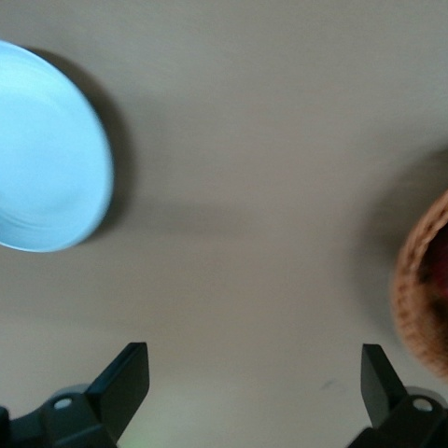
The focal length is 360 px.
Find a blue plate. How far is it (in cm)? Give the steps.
Position in the image: (43, 151)
Edge pixels: (44, 61), (44, 251)
Size in the image = 251 - 61 = 190 px
Real size: about 18.3 cm
Depth = focal length * real size / size in the image = 360 * 18.3 / 190 = 34.7 cm
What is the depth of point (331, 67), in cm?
31.0
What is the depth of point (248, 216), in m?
0.36
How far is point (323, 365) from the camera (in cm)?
41.9
